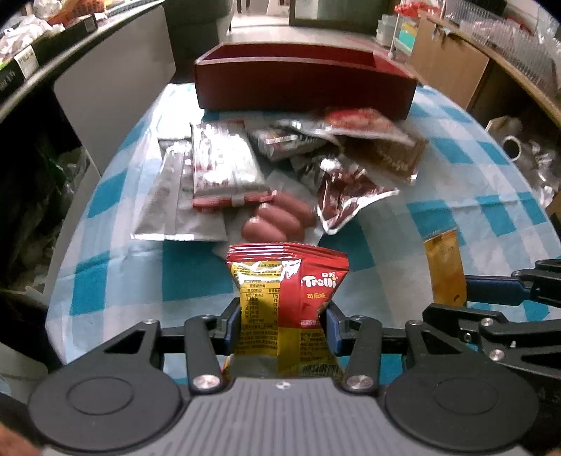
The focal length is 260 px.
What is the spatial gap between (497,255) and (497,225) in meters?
0.043

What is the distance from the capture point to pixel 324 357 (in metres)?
0.133

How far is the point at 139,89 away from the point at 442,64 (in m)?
0.895

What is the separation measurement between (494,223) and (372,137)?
17.8 cm

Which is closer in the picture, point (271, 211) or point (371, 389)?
point (371, 389)

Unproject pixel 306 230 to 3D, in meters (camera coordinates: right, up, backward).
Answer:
(0.018, 0.010, -0.199)

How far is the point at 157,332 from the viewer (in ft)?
0.278

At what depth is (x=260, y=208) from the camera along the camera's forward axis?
197 mm

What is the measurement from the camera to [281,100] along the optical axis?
0.948ft

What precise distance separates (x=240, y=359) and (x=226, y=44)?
443 millimetres

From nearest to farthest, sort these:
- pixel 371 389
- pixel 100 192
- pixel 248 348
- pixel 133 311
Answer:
pixel 371 389, pixel 248 348, pixel 133 311, pixel 100 192

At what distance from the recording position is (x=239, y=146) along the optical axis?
22.9 cm

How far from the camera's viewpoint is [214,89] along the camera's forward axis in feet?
0.895

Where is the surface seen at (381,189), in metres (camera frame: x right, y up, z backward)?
(0.077, 0.042, -0.191)

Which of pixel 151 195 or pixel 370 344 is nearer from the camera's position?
pixel 370 344

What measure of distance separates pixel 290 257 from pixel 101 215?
8.12 inches

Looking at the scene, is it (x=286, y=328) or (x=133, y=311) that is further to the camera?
(x=133, y=311)

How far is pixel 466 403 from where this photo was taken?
4.1 cm

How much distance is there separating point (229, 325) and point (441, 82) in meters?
0.926

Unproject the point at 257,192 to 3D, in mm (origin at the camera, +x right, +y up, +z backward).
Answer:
(-20, 40, -199)

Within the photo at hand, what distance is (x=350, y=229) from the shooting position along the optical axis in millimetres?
210

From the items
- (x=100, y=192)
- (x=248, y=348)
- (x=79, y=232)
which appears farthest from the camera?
(x=100, y=192)

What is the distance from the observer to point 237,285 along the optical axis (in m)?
0.148
